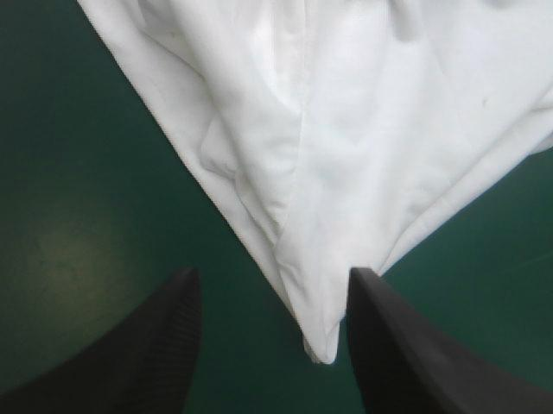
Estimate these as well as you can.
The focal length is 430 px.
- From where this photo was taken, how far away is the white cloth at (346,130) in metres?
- 0.248 meters
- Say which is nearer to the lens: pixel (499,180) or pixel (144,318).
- pixel (144,318)
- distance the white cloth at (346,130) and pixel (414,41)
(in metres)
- 0.064 meters
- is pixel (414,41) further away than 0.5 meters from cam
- no
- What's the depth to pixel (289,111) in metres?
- 0.236 meters
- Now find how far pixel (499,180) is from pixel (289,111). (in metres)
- 0.134 meters
